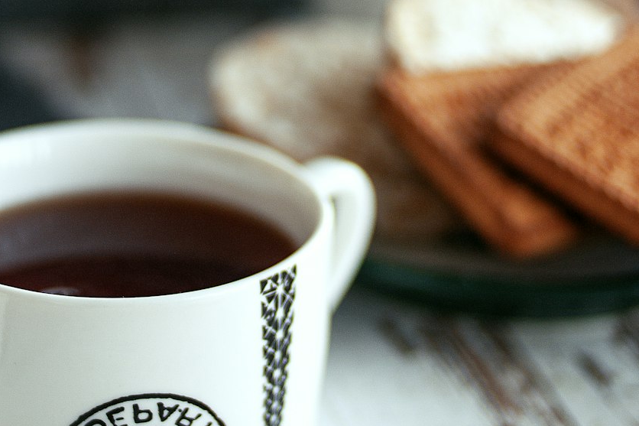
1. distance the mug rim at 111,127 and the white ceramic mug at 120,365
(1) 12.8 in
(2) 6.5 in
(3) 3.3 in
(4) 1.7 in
3
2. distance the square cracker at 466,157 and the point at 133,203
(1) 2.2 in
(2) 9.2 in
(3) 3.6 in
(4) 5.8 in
3
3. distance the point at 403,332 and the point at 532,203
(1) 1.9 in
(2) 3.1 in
1
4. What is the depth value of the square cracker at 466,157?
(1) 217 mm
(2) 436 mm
2
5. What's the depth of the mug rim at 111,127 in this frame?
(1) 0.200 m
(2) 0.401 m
2
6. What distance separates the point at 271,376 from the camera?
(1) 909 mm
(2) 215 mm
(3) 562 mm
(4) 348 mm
4
